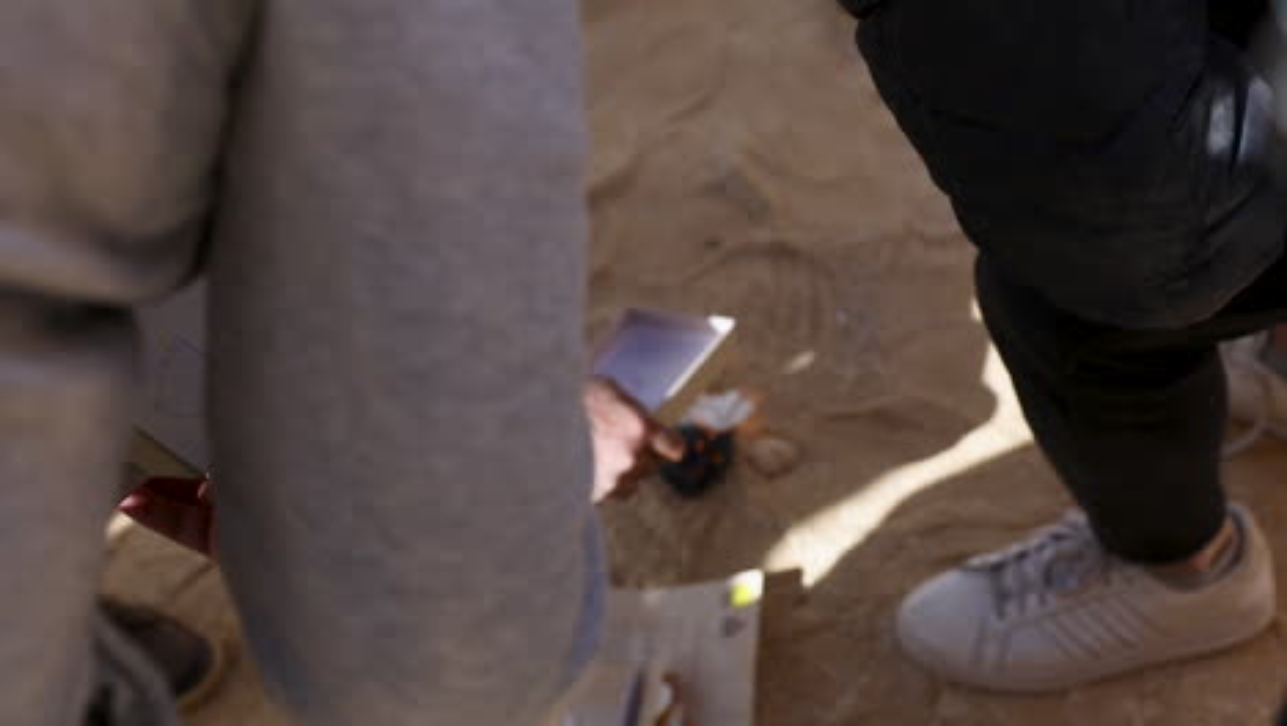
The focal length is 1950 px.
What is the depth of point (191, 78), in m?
0.757
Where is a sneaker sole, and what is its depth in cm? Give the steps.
Position in the image: (1090, 677)
Endpoints: (922, 666), (1271, 622)
Size in the image = √((1271 - 922)² + (666 - 622)²) = 352 px
Actual size ≈ 25.5 cm
Depth = focal length · actual size / size in the image = 1950 · 25.5 / 352 = 141.3 cm
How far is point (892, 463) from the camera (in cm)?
157.9
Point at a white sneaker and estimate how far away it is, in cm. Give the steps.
Position in the image: (1079, 611)
Endpoints: (897, 628), (1274, 592)
Size in the image = √((1274 - 897)² + (628 - 592)²) = 379 px
Actual size ≈ 26.5 cm
Depth = focal length · actual size / size in the image = 1950 · 26.5 / 379 = 136.3 cm
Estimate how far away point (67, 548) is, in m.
0.769
